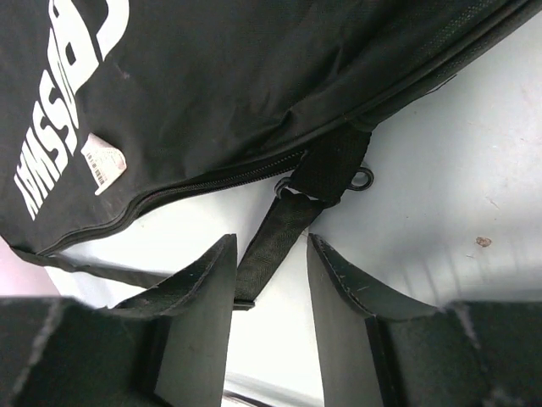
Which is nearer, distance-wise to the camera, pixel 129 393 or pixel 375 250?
pixel 129 393

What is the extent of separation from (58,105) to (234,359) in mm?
225

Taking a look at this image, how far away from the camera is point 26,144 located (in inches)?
12.14

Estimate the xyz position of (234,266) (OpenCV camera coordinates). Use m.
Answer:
(-0.017, 0.025, 0.136)

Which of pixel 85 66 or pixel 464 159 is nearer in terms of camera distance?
pixel 464 159

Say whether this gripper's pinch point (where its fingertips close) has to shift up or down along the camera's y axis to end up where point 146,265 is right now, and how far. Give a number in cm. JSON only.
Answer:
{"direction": "down", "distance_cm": 3.2}

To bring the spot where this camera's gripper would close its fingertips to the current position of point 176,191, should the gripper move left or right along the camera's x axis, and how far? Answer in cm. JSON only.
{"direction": "left", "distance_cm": 4.7}

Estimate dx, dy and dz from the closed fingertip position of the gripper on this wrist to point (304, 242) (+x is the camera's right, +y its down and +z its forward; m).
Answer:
(0.015, 0.000, 0.004)

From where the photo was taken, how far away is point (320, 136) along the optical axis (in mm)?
110

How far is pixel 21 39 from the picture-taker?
22.6cm

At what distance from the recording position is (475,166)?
9.9 cm

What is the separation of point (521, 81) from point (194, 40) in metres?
0.11

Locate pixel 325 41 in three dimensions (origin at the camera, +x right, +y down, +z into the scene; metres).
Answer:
(0.015, -0.048, 0.097)

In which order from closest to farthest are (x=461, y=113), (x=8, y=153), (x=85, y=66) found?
1. (x=461, y=113)
2. (x=85, y=66)
3. (x=8, y=153)

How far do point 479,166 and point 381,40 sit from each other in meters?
0.05

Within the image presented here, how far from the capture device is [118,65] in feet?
0.52

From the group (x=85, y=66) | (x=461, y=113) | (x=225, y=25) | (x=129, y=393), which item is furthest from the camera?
(x=85, y=66)

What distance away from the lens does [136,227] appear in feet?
0.82

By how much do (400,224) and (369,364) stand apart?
0.07 m

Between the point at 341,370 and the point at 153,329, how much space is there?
2.00 inches

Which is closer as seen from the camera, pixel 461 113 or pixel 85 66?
pixel 461 113

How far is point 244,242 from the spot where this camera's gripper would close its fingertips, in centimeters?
3.2

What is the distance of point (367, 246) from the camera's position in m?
0.13

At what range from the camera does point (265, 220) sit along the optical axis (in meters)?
0.14

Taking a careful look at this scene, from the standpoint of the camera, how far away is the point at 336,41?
95 millimetres

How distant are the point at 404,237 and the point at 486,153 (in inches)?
1.57

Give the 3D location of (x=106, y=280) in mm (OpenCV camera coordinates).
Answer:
(-175, 77, 341)
